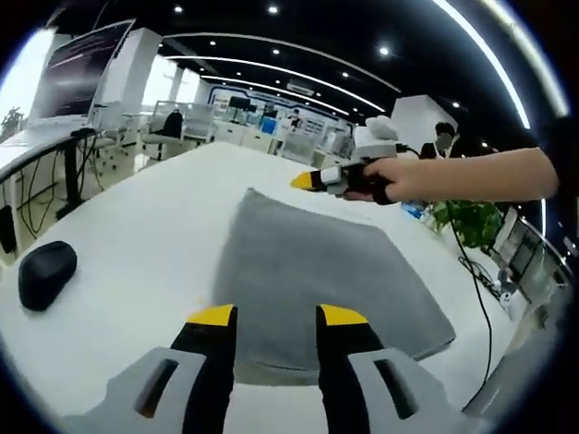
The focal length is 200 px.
Verify: the point at [367, 167] has smaller depth from the camera than the white table located at [135, 234]. Reply YES or NO. NO
Report the depth difference of the point at [280, 178] with respect to the grey towel located at [319, 271]. A rough figure will do. Use a full sentence. Compared with the grey towel located at [319, 271], the point at [280, 178] is farther from the lens by 38 centimetres.
How far away does the point at [349, 222] sit from the point where this was shot? A rough figure will do. Use a full sentence. The camera is separated from the point at [349, 222] by 49 centimetres.
What's the distance to the point at [195, 108] from the camera position? A rough figure will do. Use a full sentence. Along the camera's viewing axis, the point at [195, 108] is 224 centimetres out.
